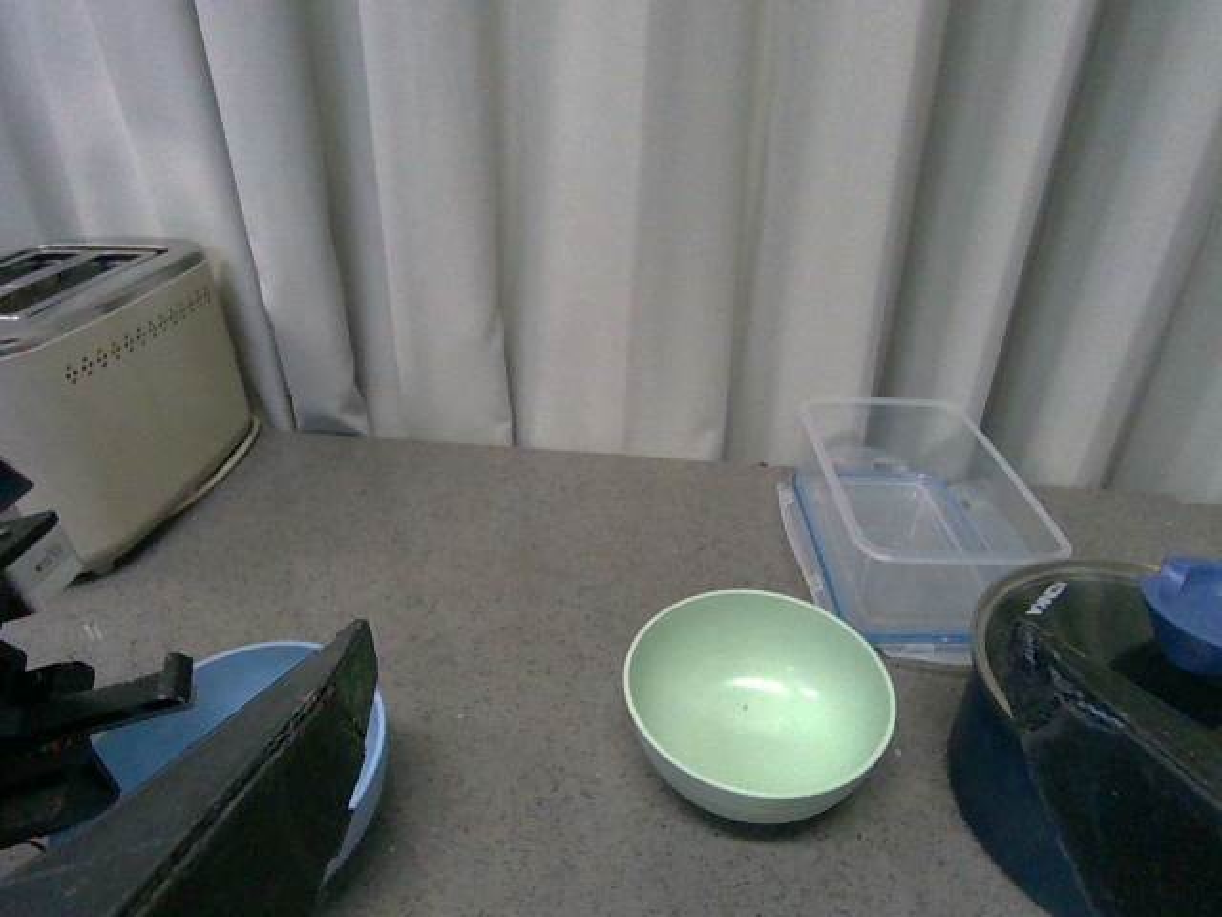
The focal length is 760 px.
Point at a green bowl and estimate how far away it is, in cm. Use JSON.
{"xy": [760, 702], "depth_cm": 43.2}
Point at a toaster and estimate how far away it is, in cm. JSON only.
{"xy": [125, 409], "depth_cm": 53.6}
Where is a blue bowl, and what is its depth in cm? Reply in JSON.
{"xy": [222, 686], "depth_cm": 37.3}
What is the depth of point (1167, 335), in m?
0.592
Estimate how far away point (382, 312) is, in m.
0.661
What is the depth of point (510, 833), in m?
0.373
